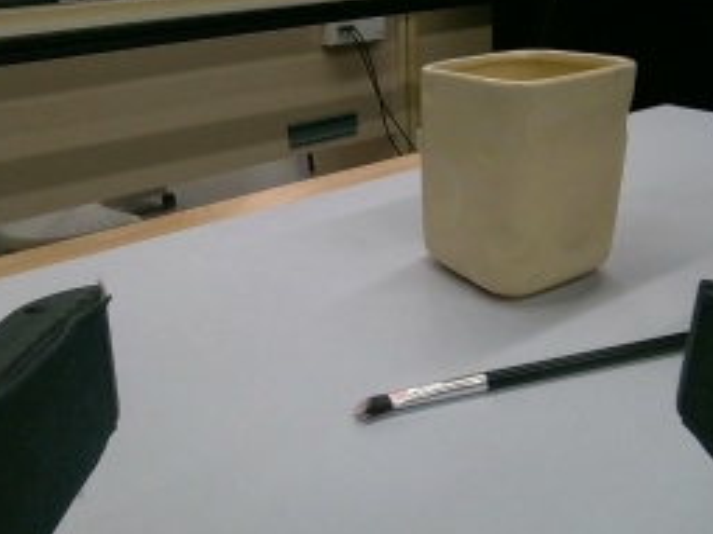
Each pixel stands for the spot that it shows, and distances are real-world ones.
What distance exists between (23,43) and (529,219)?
95.6 centimetres

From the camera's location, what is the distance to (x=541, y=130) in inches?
10.52

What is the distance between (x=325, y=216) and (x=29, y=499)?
0.367 metres

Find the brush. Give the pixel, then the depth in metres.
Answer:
[527, 373], 0.253 metres

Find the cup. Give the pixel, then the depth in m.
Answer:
(524,171), 0.275 m

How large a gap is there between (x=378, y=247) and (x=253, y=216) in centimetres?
10.9

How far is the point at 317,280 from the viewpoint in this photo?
1.129 feet

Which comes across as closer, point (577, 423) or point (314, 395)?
point (577, 423)

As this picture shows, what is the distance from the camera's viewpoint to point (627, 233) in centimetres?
37.6

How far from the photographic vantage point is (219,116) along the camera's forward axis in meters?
1.464

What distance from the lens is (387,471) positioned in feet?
0.700

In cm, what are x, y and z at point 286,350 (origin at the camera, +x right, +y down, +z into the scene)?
(-3.3, 3.9, 28.3)

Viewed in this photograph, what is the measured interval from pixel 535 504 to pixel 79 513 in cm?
15.2

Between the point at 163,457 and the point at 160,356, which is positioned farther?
the point at 160,356

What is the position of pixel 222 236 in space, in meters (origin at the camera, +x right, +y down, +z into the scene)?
(-0.091, -0.021, 0.410)

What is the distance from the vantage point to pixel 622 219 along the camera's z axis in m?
0.396

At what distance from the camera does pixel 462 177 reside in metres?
0.298

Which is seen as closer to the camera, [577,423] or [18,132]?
[577,423]

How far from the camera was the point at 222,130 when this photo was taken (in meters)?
1.484
